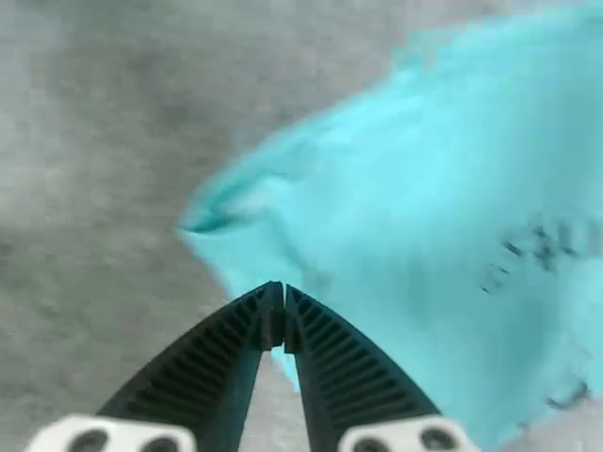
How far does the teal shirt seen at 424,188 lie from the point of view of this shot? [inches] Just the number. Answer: 6.3
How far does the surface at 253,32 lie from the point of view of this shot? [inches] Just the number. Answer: 5.6
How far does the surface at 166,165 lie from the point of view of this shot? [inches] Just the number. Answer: 6.3
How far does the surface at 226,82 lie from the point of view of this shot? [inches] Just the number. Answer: 5.8
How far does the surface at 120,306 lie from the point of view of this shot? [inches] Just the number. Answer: 7.2
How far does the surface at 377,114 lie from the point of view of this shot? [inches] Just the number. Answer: 6.0
